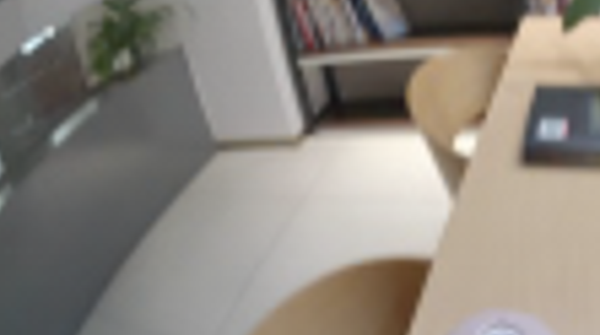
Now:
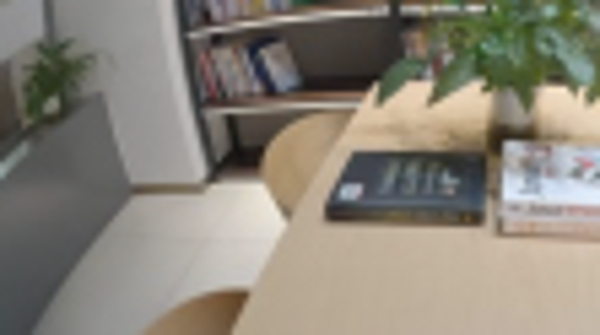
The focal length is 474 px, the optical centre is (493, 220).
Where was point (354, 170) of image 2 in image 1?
[543, 106]
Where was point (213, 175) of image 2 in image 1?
[310, 129]
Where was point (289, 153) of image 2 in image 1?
[431, 93]
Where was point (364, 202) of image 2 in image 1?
[574, 143]
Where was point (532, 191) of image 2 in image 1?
out of view
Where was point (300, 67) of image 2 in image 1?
[408, 13]
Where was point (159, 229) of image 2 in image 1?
[248, 188]
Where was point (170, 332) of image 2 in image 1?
[302, 316]
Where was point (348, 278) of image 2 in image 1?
[574, 240]
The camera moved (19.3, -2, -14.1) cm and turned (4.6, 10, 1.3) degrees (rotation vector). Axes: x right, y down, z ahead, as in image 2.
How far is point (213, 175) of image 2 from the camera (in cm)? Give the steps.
Same point in image 1: (310, 129)
Lens distortion: too large to triangulate
Depth ≈ 228.5 cm
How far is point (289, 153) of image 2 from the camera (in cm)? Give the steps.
Same point in image 1: (431, 93)
Lens distortion: too large to triangulate
Depth ≈ 102.1 cm
